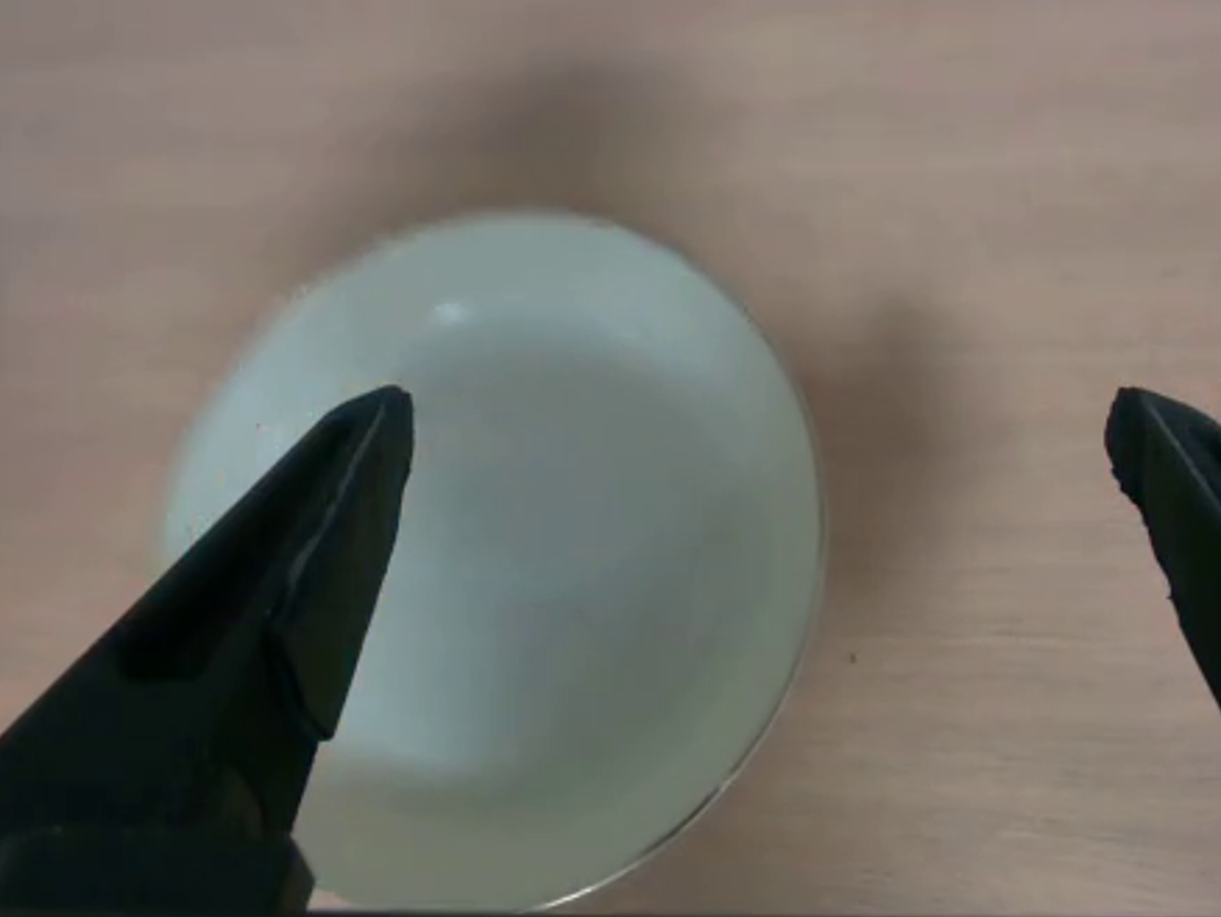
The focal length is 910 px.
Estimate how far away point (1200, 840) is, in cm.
17.3
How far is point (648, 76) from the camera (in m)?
0.276
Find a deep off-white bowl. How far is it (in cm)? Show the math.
Pixel: (600, 592)
Edges: (374, 253), (656, 844)
Size in the image = √((656 − 374)² + (844 − 253)²) = 655 px
Actual size ≈ 15.6 cm
Distance = focal length × actual size / size in the image = 910 × 15.6 / 655 = 21.7 cm
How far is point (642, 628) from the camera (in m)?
0.205
